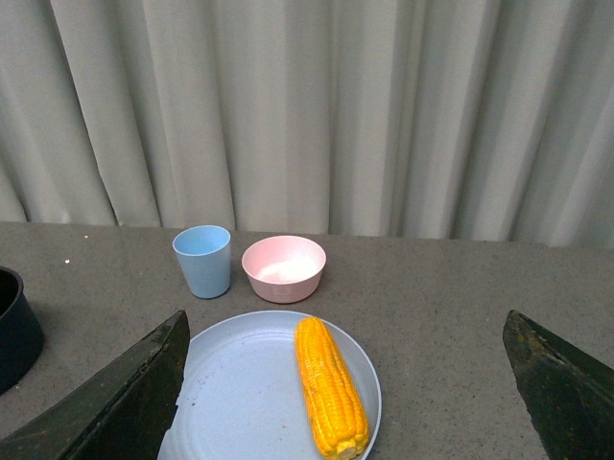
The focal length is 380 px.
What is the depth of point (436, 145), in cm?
61.3
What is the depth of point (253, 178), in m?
0.66
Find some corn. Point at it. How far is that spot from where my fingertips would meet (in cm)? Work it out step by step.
Where the fingertips would meet: at (337, 320), depth: about 10.0 cm
Corn: at (336, 411), depth: about 33.1 cm
Ahead = object depth - fingertip depth = 33.1 - 10.0 = 23.1 cm
Right of the fingertips: about 1.7 cm
Down from the fingertips: about 13.2 cm
Straight-line distance = sqrt(ahead^2 + right^2 + down^2) = sqrt(23.1^2 + 1.7^2 + 13.2^2) = 26.7 cm
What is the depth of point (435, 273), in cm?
58.7
